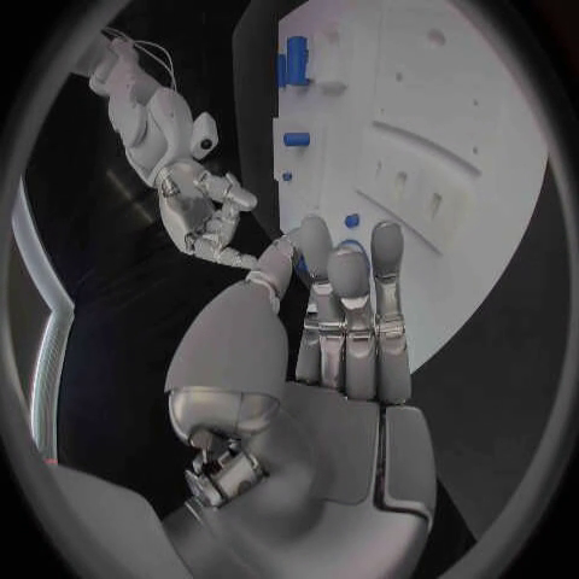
What's the camera depth reading for the board seen at 409,145?
Answer:
about 10.0 cm
distance from camera to the surface at 268,174?
Answer:
about 37.9 cm
Give the depth of the surface at 428,274 relative to the camera.
Answer:
about 12.8 cm
Looking at this photo, would you say the surface at 302,188 is nearer to the camera than the surface at 373,138?
Answer:
no
camera to the surface at 163,339 distance pls
Answer:
about 65.8 cm
Camera-to-surface at 411,273 range?
Answer:
about 14.5 cm
What's the distance from my viewpoint to the surface at 322,197?
Answer:
about 22.9 cm
The surface at 411,273 and the board seen at 409,145: distance?
Answer:
about 10.2 cm
